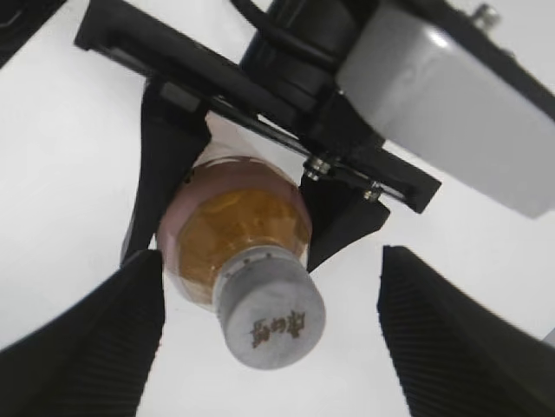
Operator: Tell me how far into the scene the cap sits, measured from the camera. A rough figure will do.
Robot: 12 cm
